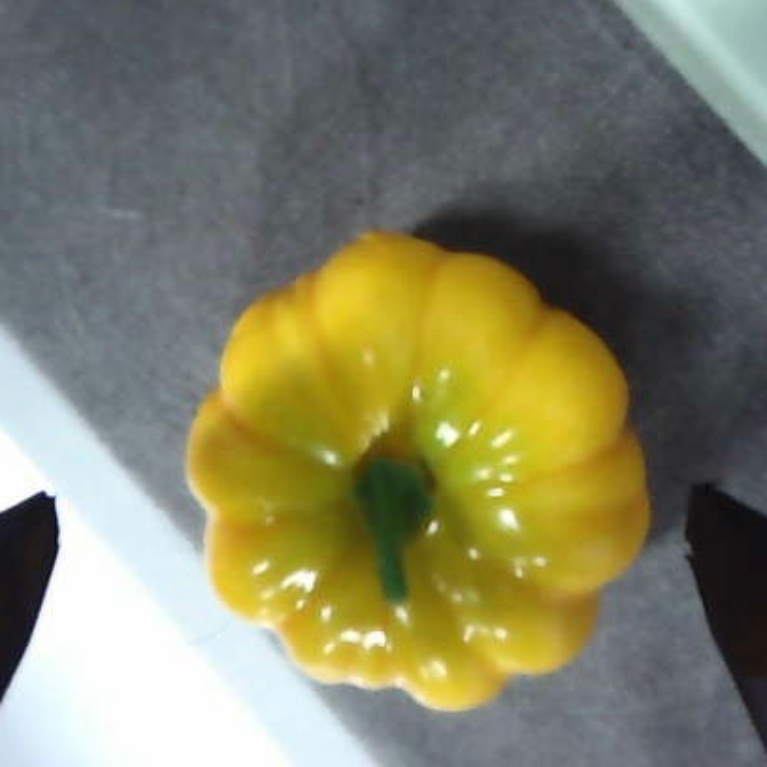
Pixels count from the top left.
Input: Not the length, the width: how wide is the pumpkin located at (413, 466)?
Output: 7.1 centimeters
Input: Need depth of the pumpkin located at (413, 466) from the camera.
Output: 13.4 centimeters
